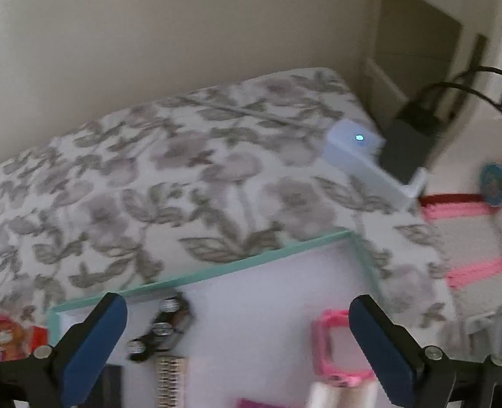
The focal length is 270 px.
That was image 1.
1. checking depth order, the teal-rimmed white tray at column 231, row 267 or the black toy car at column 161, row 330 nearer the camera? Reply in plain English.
Comparing the teal-rimmed white tray at column 231, row 267 and the black toy car at column 161, row 330, the smaller distance from the camera belongs to the black toy car.
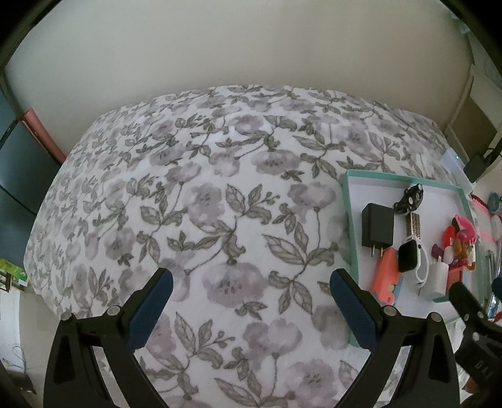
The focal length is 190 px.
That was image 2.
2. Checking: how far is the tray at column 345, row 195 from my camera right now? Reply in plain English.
In this image, the depth of the tray at column 345, row 195 is roughly 24.3cm.
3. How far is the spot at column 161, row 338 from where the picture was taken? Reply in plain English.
The estimated depth of the spot at column 161, row 338 from the camera is 19.6cm.
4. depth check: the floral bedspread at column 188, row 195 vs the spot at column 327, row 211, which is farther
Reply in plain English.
Looking at the floral bedspread at column 188, row 195 and the spot at column 327, row 211, the one further back is the floral bedspread at column 188, row 195.
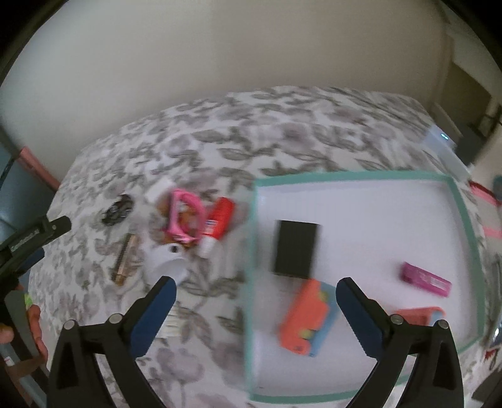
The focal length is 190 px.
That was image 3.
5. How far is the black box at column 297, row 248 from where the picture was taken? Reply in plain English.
From where the picture was taken, the black box at column 297, row 248 is about 17.4cm away.
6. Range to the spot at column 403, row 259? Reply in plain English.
The distance between the camera and the spot at column 403, row 259 comes out to 16.5cm.
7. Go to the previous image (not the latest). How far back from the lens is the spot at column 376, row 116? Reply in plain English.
The z-distance from the camera to the spot at column 376, row 116 is 33.6cm.
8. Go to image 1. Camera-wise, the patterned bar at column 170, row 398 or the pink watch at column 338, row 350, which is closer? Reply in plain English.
Between the patterned bar at column 170, row 398 and the pink watch at column 338, row 350, the one closer to the camera is the patterned bar.
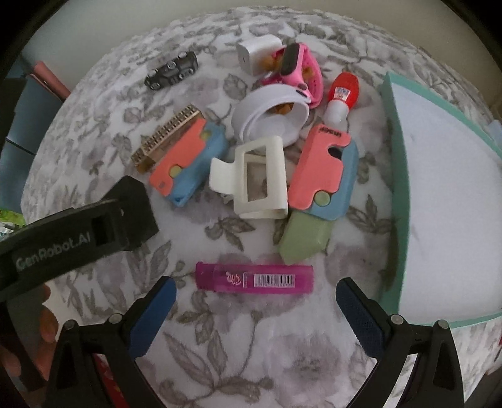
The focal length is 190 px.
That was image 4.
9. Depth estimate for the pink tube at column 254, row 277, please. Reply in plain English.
The camera sees the pink tube at column 254, row 277 at a depth of 12.0cm.
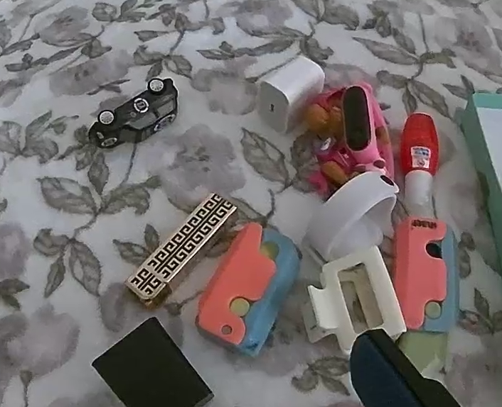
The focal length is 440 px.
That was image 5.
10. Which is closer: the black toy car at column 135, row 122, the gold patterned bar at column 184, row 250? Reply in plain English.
Looking at the black toy car at column 135, row 122 and the gold patterned bar at column 184, row 250, the camera sits closer to the gold patterned bar.
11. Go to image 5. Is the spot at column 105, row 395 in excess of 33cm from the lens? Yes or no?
no
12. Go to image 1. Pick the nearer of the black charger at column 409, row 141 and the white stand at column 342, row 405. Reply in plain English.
In the depth comparison of the black charger at column 409, row 141 and the white stand at column 342, row 405, the closer one is the white stand.
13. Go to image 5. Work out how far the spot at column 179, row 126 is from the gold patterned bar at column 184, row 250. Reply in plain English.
In the real scene, the spot at column 179, row 126 and the gold patterned bar at column 184, row 250 are separated by 11.2cm, point to point.
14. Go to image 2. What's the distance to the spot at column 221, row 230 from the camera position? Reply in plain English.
The z-distance from the camera to the spot at column 221, row 230 is 25.9cm.
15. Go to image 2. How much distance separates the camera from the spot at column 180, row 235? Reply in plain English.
The camera is separated from the spot at column 180, row 235 by 26.2cm.
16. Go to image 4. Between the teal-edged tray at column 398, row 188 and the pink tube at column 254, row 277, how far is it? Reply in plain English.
distance from the pink tube at column 254, row 277 to the teal-edged tray at column 398, row 188 is roughly 12.3cm
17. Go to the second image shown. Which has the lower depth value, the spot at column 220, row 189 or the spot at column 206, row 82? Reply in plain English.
In the depth comparison of the spot at column 220, row 189 and the spot at column 206, row 82, the closer one is the spot at column 220, row 189.
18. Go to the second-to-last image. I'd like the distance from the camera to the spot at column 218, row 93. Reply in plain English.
The spot at column 218, row 93 appears at a camera distance of 17.1cm.
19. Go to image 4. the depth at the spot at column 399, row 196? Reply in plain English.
The z-distance from the camera to the spot at column 399, row 196 is 11.2cm.
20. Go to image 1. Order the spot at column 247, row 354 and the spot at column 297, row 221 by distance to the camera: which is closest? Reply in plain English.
Between the spot at column 247, row 354 and the spot at column 297, row 221, the one more in the foreground is the spot at column 247, row 354.
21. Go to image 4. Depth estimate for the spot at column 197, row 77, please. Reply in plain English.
The distance from the camera to the spot at column 197, row 77 is 18.5cm.
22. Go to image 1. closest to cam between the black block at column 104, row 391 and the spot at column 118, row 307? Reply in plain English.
Comparing the black block at column 104, row 391 with the spot at column 118, row 307, the nearer to the camera is the spot at column 118, row 307.
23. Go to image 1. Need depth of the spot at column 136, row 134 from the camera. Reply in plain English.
The camera is separated from the spot at column 136, row 134 by 34.2cm.
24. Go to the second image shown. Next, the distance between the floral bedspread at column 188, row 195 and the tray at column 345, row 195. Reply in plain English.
As the crow flies, the floral bedspread at column 188, row 195 to the tray at column 345, row 195 is 23.4cm.
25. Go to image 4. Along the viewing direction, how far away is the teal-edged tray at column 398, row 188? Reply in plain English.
The teal-edged tray at column 398, row 188 appears at a camera distance of 11.3cm.
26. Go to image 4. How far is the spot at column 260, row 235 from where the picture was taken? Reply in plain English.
The picture puts the spot at column 260, row 235 at a depth of 13.7cm.
